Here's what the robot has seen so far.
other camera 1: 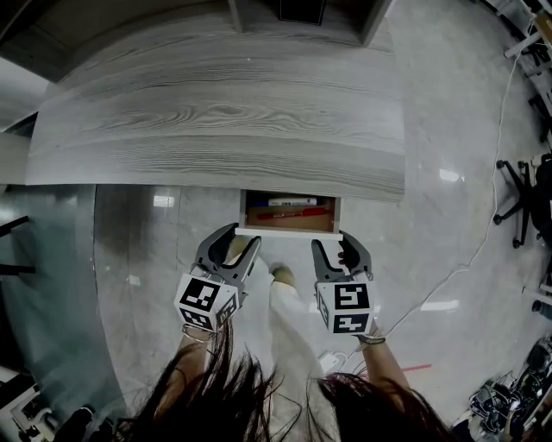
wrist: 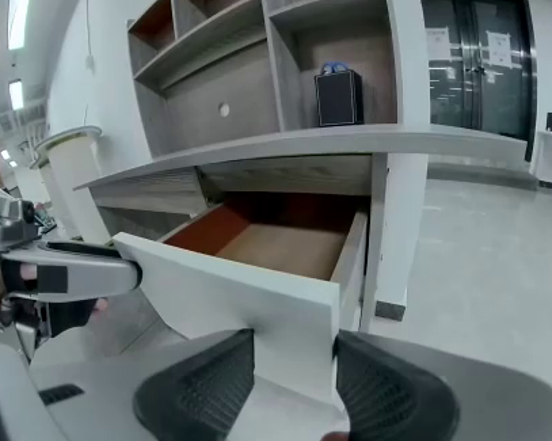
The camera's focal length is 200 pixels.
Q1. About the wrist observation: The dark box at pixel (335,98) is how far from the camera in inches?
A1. Around 15.7 inches.

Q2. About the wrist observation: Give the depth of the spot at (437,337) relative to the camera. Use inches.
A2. Around 22.3 inches.

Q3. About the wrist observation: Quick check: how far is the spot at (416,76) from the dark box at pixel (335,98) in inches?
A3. Around 8.3 inches.

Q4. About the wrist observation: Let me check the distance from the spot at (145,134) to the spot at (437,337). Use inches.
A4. Around 53.7 inches.

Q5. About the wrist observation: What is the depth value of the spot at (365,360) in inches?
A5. Around 2.9 inches.

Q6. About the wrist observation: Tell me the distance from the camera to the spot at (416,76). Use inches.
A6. Around 14.2 inches.

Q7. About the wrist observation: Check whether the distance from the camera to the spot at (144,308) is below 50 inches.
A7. Yes.

